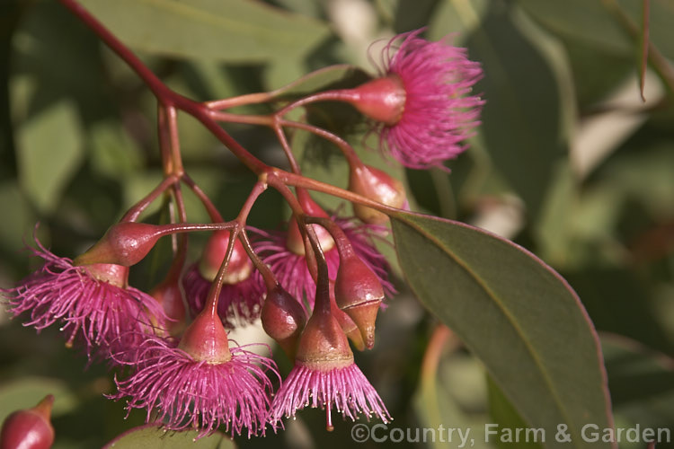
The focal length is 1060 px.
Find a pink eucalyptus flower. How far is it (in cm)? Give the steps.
Position in the image: (198, 388)
Endpoints: (115, 379), (268, 399)
Apparent size = √((268 - 115)² + (399 - 379)²) = 154 px
Actual size ≈ 3.0 cm
Depth = focal length · actual size / apparent size = 1060 · 3.0 / 154 = 20.6 cm
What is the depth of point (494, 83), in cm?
29.1
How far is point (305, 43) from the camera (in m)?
0.292
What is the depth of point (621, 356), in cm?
28.8
